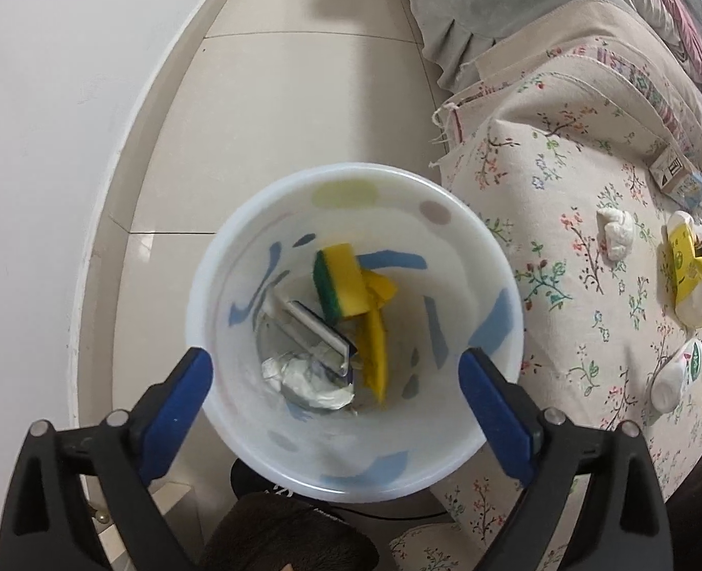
Prompt: Find the depth of the surface at column 113, row 380. Answer in cm. Use a full sentence.
Response: The camera is separated from the surface at column 113, row 380 by 38.9 cm.

Prompt: Could you estimate how far the surface at column 507, row 118 is from the camera (cm)? Use a full sentence.
Response: Seen from the camera, the surface at column 507, row 118 lies at a depth of 18.9 cm.

Prompt: Where along the depth axis is the surface at column 106, row 281, counting from the camera (cm)? Use a full sentence.
Response: From where the picture was taken, the surface at column 106, row 281 is about 38.5 cm away.

Prompt: Of the surface at column 431, row 330 and the surface at column 513, row 245, which one is farther from the camera? Use a full sentence.
Response: When the surface at column 513, row 245 and the surface at column 431, row 330 are compared by camera distance, the farther is the surface at column 431, row 330.

Prompt: Report the depth value at the surface at column 369, row 314. Answer in cm. Use a full sentence.
Response: The camera is separated from the surface at column 369, row 314 by 25.8 cm.

Prompt: The surface at column 369, row 314 and the surface at column 507, row 118: distance (cm)? Use a full sentence.
Response: The real-world distance between the surface at column 369, row 314 and the surface at column 507, row 118 is approximately 19.1 cm.

